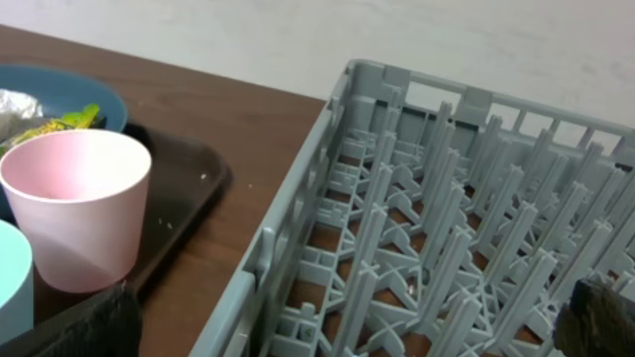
jaw tip to the pink cup distance (millimeters) = 257
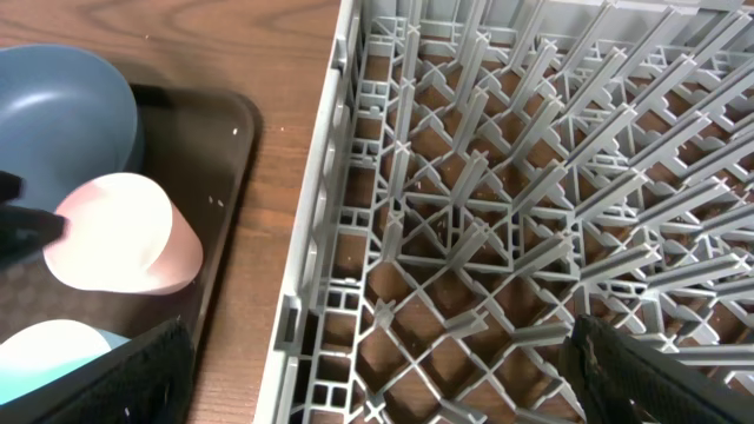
jaw tip to the black tray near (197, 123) distance (millimeters) = 339
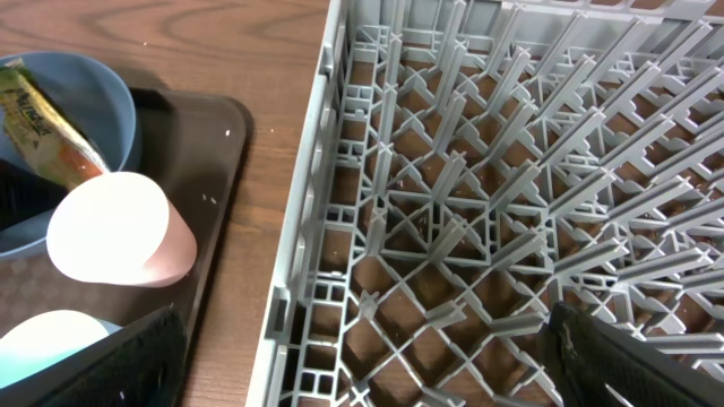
jaw tip to the pink cup distance (millimeters) = 207
